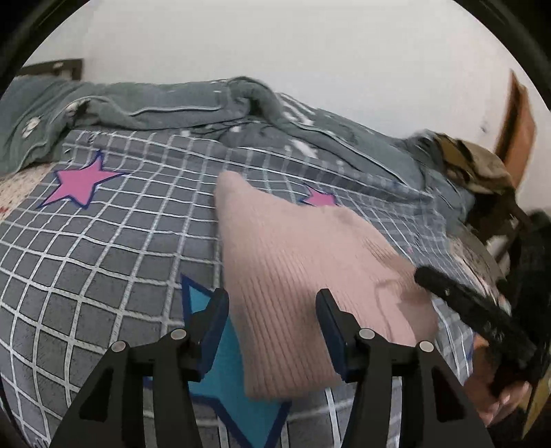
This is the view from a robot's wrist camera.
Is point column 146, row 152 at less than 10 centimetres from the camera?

nope

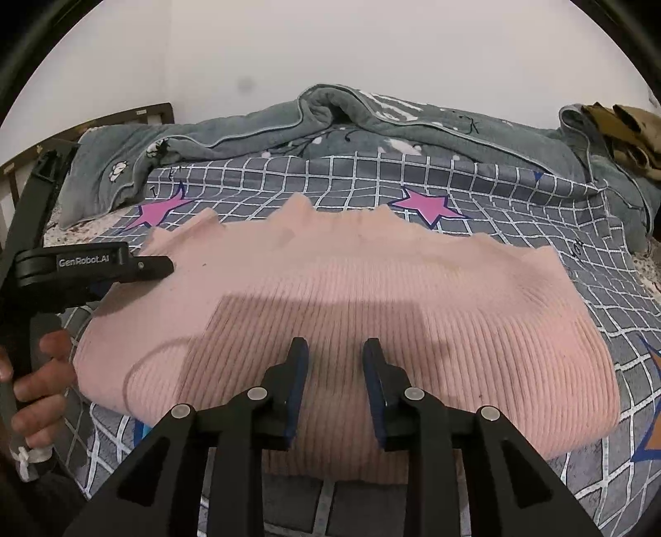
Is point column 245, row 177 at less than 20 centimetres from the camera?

nope

